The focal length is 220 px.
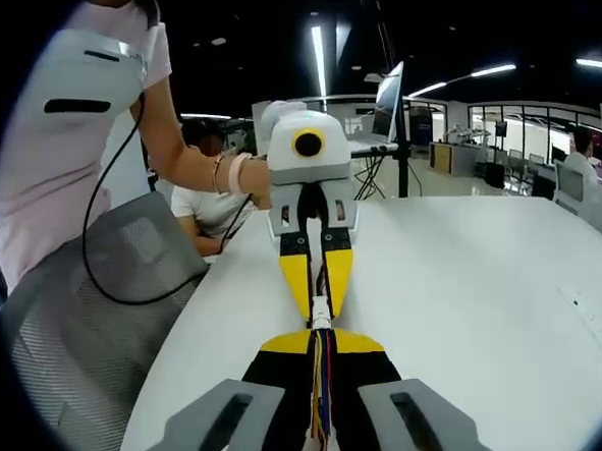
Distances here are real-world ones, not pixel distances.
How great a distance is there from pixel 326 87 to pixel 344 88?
554 mm

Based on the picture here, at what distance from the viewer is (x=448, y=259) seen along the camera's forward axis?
0.923 feet

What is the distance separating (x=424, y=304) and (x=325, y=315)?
0.16m

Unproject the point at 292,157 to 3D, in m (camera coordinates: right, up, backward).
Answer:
(-0.008, 0.060, -0.181)

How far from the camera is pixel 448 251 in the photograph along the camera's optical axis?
0.30 metres

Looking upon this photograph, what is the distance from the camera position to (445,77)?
3.56m

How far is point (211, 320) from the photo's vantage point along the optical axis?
0.24 m

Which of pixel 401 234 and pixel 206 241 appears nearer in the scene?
pixel 401 234

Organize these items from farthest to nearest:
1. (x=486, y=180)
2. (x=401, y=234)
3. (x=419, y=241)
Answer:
(x=486, y=180) > (x=401, y=234) > (x=419, y=241)

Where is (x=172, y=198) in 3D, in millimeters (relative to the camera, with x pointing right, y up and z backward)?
(-540, 120, -779)

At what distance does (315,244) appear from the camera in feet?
1.25

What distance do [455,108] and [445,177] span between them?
2.86 m

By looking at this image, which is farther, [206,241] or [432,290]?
[206,241]

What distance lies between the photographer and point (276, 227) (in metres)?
0.18

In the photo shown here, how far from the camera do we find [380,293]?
24.8 cm

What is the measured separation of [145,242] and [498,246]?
2.024ft

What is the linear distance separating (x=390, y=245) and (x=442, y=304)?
0.16 metres

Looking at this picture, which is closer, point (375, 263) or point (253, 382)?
point (253, 382)

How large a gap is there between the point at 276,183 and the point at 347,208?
0.07 m

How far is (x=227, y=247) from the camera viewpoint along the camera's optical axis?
1.410 feet

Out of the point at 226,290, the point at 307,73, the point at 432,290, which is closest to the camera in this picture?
the point at 432,290

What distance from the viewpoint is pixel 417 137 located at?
16.007ft

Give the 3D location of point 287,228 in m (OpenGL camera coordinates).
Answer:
(-0.011, -0.003, -0.179)
